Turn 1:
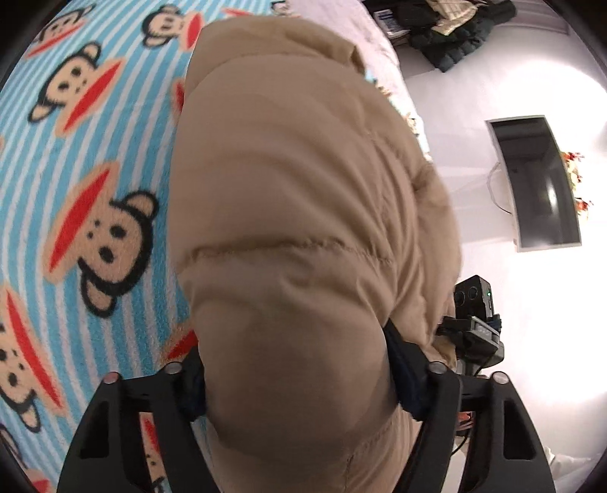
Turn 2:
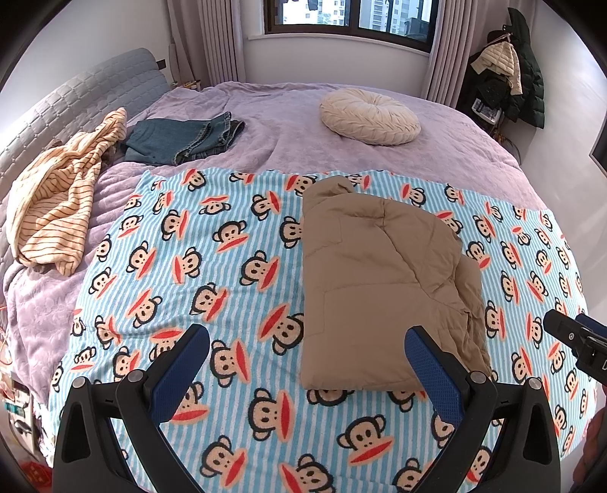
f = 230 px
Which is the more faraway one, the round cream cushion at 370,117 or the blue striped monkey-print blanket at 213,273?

That's the round cream cushion.

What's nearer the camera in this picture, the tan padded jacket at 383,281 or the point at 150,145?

The tan padded jacket at 383,281 is closer.

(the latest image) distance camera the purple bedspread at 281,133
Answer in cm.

72.8 centimeters.

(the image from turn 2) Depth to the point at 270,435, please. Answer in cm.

About 26.8 centimeters.

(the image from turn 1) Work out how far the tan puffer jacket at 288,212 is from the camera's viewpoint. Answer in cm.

About 6.9 centimeters.

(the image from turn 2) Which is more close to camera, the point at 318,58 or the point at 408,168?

The point at 408,168, it seems.

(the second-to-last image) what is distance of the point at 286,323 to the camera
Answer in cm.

Depth: 6.6 centimeters.

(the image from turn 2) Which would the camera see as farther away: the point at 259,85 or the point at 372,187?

The more distant is the point at 259,85.

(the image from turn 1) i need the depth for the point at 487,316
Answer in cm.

Approximately 21.5 centimeters.

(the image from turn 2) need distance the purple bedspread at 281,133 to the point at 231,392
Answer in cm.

About 77.0 centimeters.

